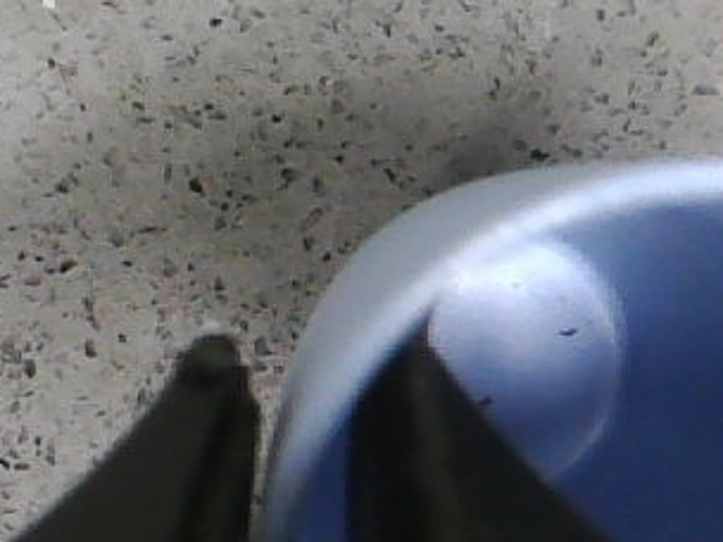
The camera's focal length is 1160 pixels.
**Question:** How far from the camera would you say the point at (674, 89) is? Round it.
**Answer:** 8 in

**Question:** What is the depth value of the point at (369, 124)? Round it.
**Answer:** 8 in

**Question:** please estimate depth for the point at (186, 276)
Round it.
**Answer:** 8 in

